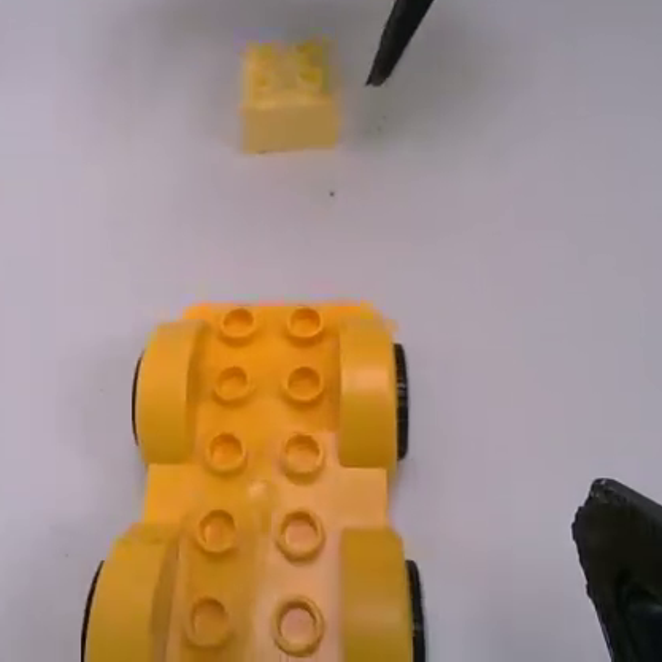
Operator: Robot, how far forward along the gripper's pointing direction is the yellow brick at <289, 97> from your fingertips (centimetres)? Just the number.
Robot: 14.2
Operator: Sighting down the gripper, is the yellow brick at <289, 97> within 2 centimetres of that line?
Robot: no
